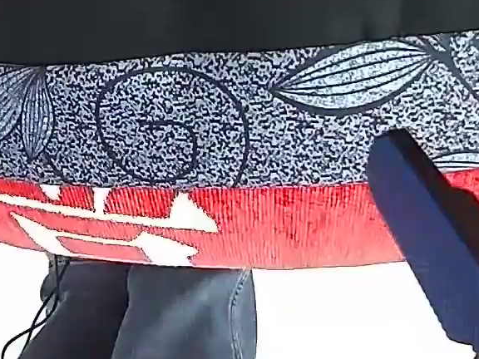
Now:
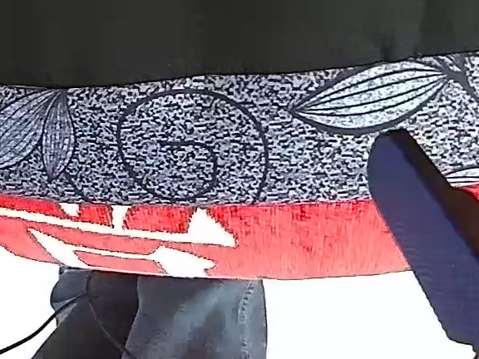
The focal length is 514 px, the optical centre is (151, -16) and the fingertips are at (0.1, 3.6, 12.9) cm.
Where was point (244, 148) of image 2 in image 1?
[223, 128]
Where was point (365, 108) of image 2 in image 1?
[347, 88]
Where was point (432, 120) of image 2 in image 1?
[417, 102]
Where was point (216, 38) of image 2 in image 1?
[195, 16]
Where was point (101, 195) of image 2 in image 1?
[81, 176]
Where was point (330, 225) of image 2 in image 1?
[314, 211]
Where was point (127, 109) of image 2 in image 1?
[105, 86]
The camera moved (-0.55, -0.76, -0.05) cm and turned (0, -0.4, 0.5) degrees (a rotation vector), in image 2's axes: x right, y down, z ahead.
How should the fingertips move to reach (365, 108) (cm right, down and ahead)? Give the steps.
Same point in image 1: (347, 88)
Lens distortion: too large to triangulate
Depth ≈ 16.0 cm
Right of the camera ≈ 7.3 cm
Down from the camera ≈ 4.2 cm
From the fingertips = (right, down, depth) - fingertips = (7.3, 4.2, 16.0) - (0.1, 3.6, 12.9) = (7.2, 0.6, 3.1) cm
Between the fingers? no
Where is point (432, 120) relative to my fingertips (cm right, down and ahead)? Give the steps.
Same point in image 1: (417, 102)
Lens distortion: too large to triangulate
Depth ≈ 15.4 cm
Right of the camera ≈ 9.7 cm
Down from the camera ≈ 4.7 cm
From the fingertips = (right, down, depth) - fingertips = (9.7, 4.7, 15.4) - (0.1, 3.6, 12.9) = (9.6, 1.1, 2.5) cm
Between the fingers? no
